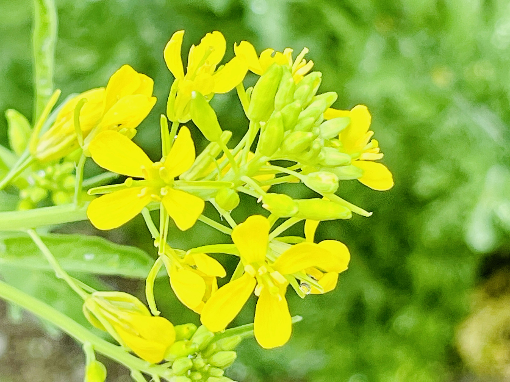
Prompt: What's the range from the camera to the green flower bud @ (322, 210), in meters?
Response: 0.09 meters

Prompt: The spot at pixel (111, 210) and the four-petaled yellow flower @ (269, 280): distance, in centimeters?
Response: 2 centimeters

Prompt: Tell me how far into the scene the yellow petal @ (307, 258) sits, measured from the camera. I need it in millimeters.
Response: 90 millimeters

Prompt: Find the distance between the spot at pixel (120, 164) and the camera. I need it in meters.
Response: 0.09 meters

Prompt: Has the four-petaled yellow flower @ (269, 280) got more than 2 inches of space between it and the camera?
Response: yes

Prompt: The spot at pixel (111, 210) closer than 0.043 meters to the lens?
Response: no

